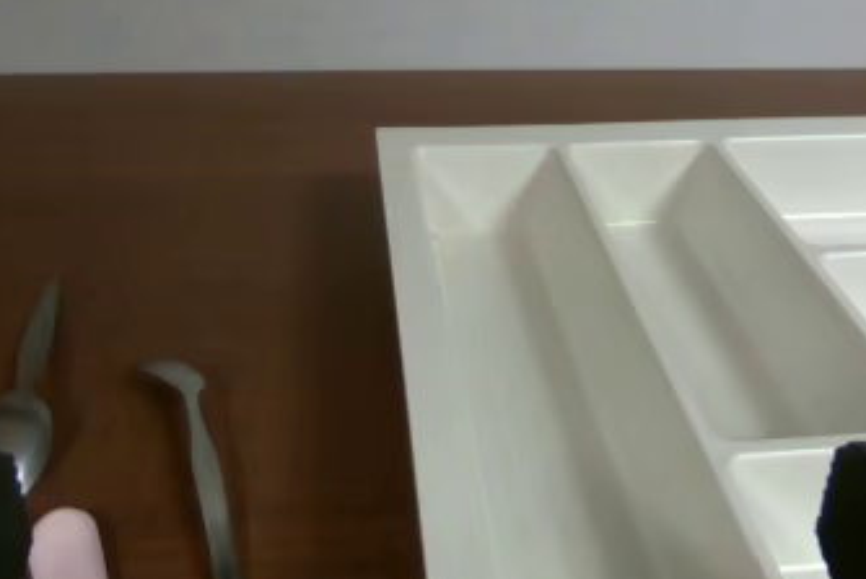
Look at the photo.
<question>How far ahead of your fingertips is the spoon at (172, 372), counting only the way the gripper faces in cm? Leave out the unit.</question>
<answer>20.8</answer>
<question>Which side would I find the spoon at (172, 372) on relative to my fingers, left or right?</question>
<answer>left</answer>
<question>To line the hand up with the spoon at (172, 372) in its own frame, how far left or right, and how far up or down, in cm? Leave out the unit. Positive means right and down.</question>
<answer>(-10.6, 14.6)</answer>
